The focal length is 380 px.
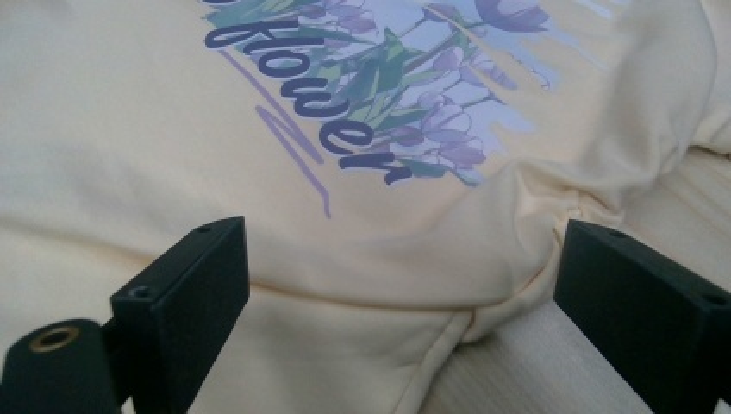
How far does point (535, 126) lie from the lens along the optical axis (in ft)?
0.48

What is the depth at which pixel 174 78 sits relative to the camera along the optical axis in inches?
6.05

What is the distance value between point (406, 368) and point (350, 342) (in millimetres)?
18

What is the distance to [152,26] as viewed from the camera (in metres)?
0.17

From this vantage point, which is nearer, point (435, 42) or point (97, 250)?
point (97, 250)

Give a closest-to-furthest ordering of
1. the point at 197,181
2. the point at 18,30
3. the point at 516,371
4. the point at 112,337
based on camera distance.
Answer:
1. the point at 112,337
2. the point at 516,371
3. the point at 197,181
4. the point at 18,30

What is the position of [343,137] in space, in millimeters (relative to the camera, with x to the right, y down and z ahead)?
(-8, -26, 143)

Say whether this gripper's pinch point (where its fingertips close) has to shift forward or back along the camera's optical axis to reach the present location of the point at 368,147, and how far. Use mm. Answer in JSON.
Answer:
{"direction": "forward", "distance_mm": 29}

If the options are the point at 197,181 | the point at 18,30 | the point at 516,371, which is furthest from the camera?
the point at 18,30

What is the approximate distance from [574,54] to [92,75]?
0.21 m

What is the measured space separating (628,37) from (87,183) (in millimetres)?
234

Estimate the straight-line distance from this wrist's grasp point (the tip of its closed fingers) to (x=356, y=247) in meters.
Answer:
0.02

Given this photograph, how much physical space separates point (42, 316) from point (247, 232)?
0.06 m

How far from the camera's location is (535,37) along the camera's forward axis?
169 mm

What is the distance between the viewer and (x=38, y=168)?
134 mm

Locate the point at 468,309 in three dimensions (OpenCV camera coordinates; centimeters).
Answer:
(3.1, 3.1, 11.2)

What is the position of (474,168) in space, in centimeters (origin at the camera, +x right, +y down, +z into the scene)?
(4.1, -1.4, 13.9)

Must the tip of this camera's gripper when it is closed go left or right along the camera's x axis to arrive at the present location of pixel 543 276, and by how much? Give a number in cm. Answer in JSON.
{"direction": "right", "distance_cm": 4.5}

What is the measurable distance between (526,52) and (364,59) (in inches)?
2.82

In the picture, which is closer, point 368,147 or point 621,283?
point 621,283

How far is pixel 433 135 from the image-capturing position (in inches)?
5.69

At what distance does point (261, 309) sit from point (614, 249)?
0.308 ft

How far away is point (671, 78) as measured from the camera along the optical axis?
139mm

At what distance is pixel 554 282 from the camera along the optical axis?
4.50 inches

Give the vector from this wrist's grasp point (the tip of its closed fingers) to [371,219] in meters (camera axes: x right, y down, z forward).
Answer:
(-0.007, -0.002, 0.017)

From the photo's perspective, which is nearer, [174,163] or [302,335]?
[302,335]

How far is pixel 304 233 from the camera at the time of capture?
0.414 ft
